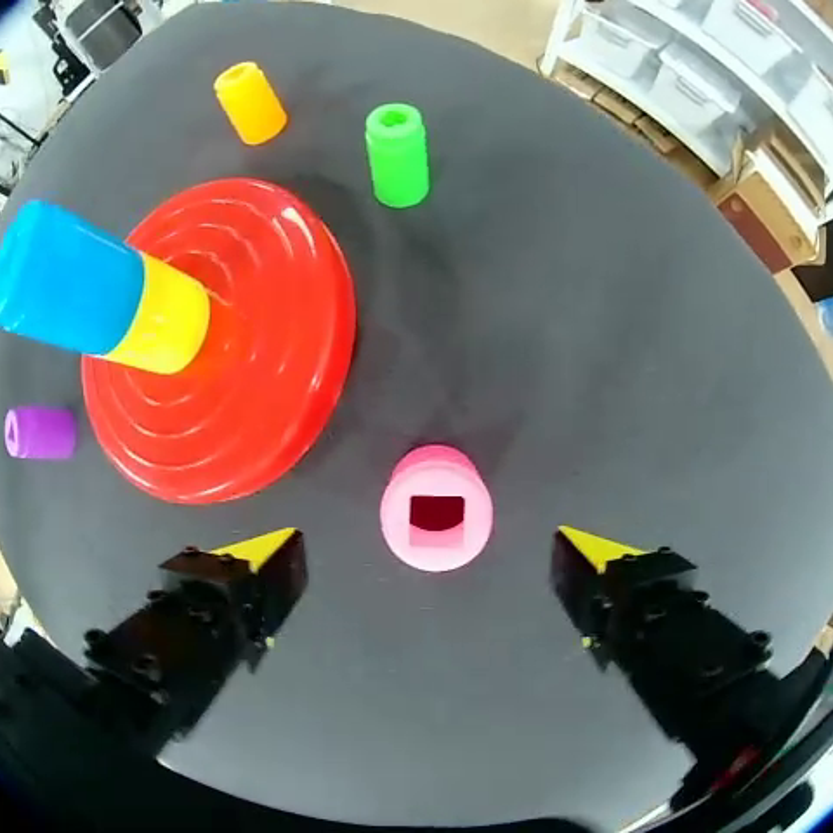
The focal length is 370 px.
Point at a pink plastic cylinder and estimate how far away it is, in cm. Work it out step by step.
Pixel: (436, 504)
Endpoints: (380, 508), (491, 508)
Span in the image = 491 - 380 = 111 px
True span ≈ 3.3 cm
Distance from the camera = focal length * true span / span in the image = 370 * 3.3 / 111 = 11.0 cm
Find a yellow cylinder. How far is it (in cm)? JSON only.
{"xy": [167, 334], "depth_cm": 11.4}
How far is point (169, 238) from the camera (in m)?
0.140
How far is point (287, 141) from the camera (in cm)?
16.5
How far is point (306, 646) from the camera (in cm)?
15.7
